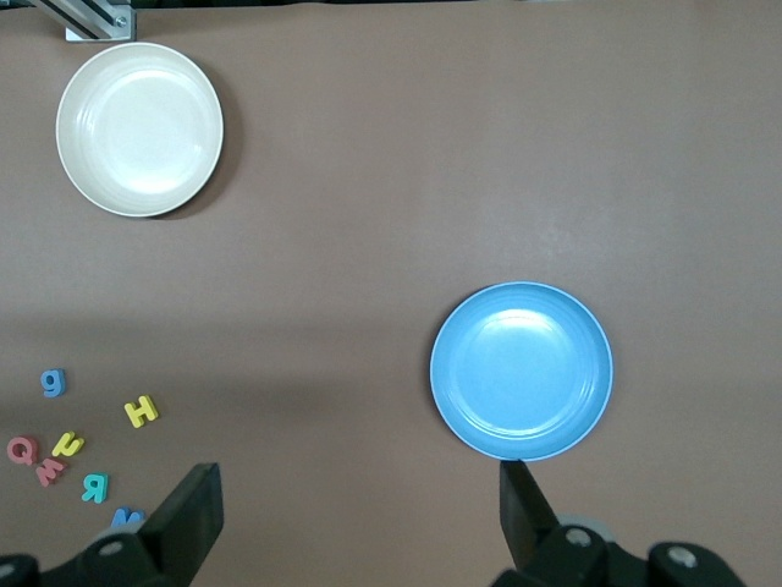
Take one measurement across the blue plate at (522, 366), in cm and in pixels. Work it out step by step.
True size: about 19.6 cm
Endpoints: (430, 366), (611, 375)
Apparent size = sqrt((611 - 430)^2 + (375 - 366)^2) = 181 px
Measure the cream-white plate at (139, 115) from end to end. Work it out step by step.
True size: about 19.8 cm
Endpoints: (139, 43), (139, 215)
Apparent size = 215 - 43 = 172 px
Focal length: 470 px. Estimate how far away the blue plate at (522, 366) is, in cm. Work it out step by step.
Depth = focal length * true size / apparent size = 470 * 19.6 / 181 = 50.9 cm
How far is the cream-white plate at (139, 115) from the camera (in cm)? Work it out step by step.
Depth = focal length * true size / apparent size = 470 * 19.8 / 172 = 54.1 cm
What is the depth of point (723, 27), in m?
0.515
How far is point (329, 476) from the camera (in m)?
0.555
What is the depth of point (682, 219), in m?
0.523
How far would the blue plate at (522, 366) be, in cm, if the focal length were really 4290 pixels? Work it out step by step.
Depth = focal length * true size / apparent size = 4290 * 19.6 / 181 = 464.6 cm
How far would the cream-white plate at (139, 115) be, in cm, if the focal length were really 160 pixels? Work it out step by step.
Depth = focal length * true size / apparent size = 160 * 19.8 / 172 = 18.4 cm
